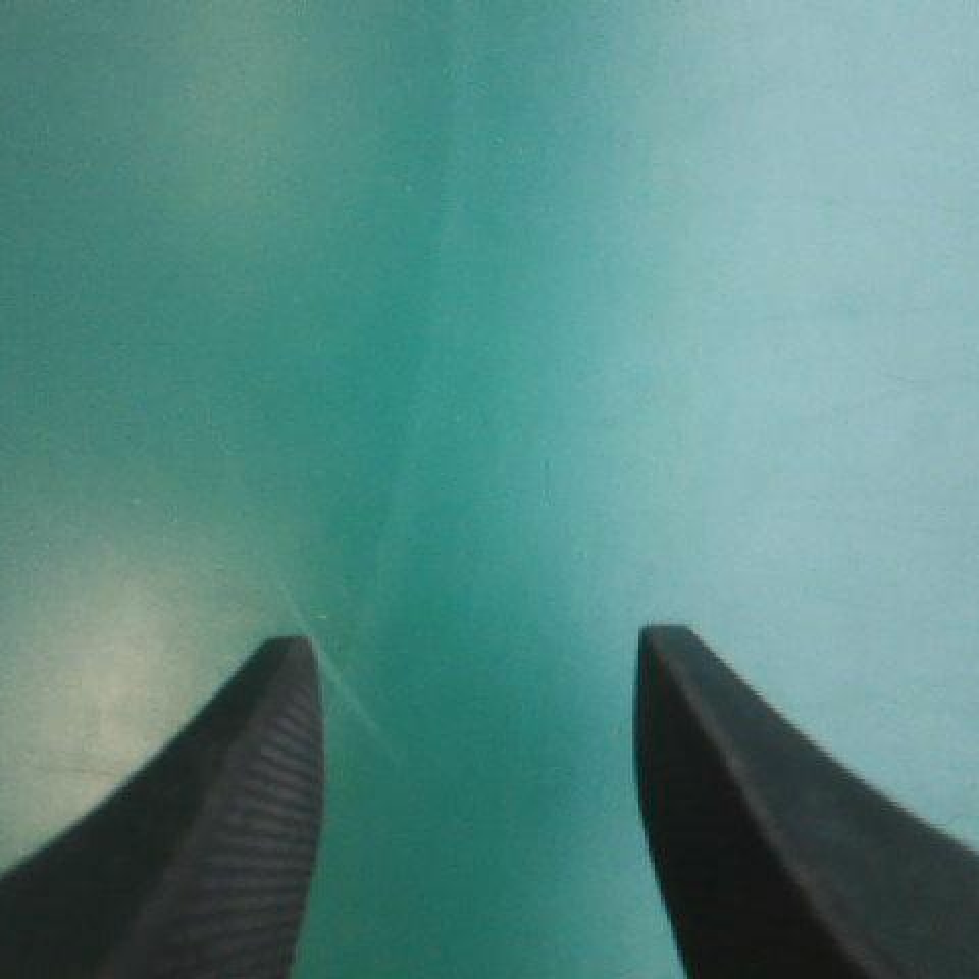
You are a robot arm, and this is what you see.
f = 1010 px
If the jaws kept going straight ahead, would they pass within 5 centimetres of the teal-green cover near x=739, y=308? nope
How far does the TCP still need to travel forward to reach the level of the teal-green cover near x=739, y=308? 0.149 metres along the approach axis.
